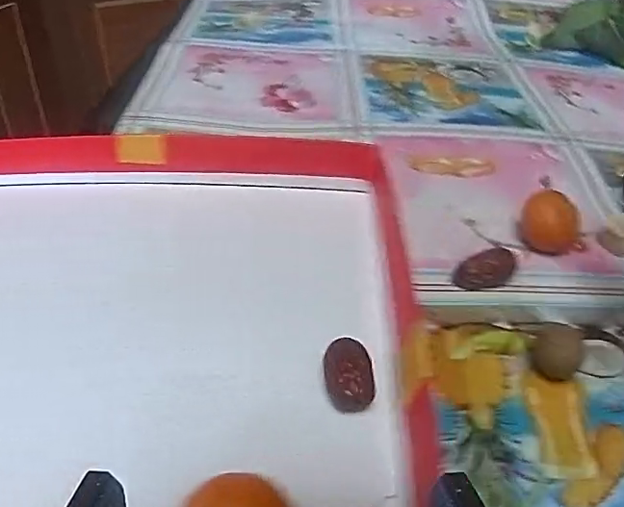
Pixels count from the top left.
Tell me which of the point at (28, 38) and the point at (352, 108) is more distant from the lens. The point at (28, 38)
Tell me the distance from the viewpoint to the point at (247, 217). Roughly 11.5 inches
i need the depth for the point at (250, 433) Roughly 7.8 inches
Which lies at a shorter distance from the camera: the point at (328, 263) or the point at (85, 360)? The point at (85, 360)
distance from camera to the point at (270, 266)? Roughly 10.5 inches
